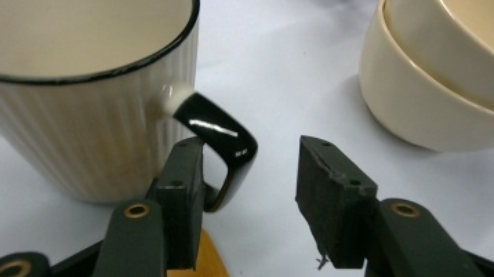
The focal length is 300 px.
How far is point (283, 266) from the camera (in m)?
0.154
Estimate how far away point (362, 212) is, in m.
0.072
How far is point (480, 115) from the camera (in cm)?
14.6
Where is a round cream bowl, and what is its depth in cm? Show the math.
Pixel: (439, 121)
Opposite edges: (366, 36), (478, 149)
Span in pixels = √((478 - 366)² + (149 - 36)²) = 159 px
Actual span ≈ 9.3 cm
Distance from the camera = focal length × actual span / span in pixels = 300 × 9.3 / 159 = 17.5 cm
